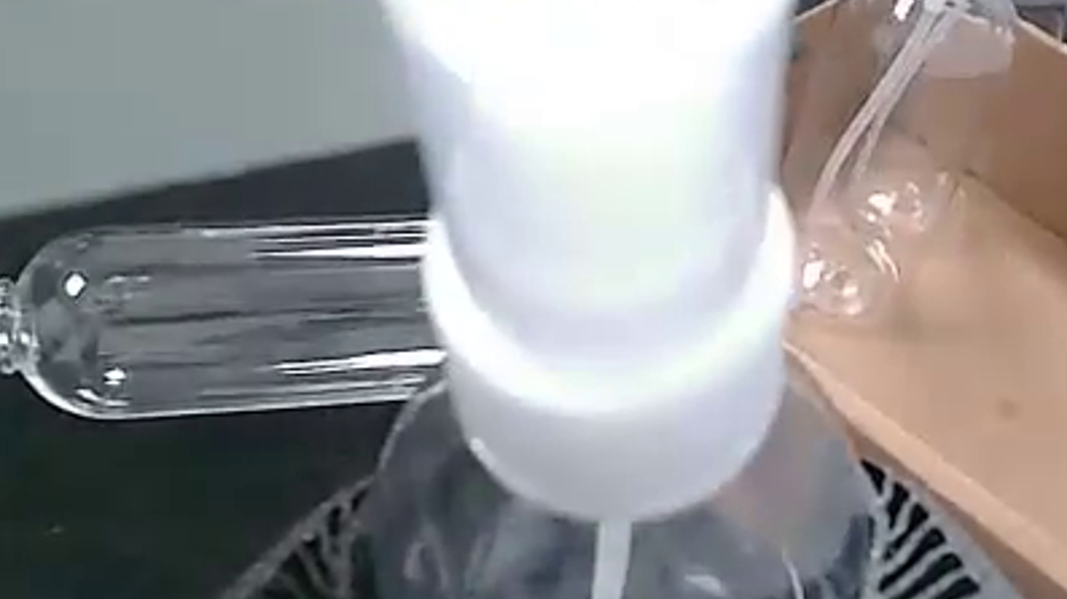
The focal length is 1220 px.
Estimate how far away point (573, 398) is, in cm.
8.1
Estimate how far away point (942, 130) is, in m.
0.282
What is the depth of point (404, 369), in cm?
27.8
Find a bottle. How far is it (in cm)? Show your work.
Location: (151, 320)
Edge pixels: (181, 226), (189, 411)
Apparent span = √((189 - 181)² + (411 - 226)²) = 185 px
True span ≈ 4.0 cm
Distance = focal length · true span / apparent span = 1220 · 4.0 / 185 = 26.4 cm
